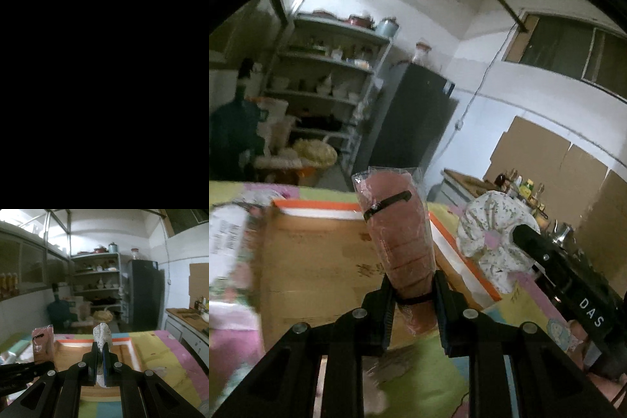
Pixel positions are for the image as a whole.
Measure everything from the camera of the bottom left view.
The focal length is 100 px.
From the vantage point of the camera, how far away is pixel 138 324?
6.304ft

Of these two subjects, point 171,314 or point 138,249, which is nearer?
point 171,314

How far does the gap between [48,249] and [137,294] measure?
164.3cm

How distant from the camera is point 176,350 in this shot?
0.272 m

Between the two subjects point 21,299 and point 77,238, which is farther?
point 77,238

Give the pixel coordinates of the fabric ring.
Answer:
(102,336)

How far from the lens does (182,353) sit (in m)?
0.251

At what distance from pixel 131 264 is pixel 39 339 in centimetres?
178.9

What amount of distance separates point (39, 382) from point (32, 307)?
0.932 metres

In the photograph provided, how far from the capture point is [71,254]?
1960 millimetres

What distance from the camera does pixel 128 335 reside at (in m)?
0.431

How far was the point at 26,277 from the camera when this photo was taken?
2.394 feet

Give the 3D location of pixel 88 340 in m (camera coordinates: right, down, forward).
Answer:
(-0.061, 0.103, 0.358)

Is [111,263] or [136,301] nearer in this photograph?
[136,301]

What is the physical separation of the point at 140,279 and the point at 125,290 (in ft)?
1.404

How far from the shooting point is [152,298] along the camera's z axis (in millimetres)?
1775

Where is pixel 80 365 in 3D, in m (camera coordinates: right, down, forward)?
(-0.021, 0.046, 0.078)

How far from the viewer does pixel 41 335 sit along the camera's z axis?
16.5 cm
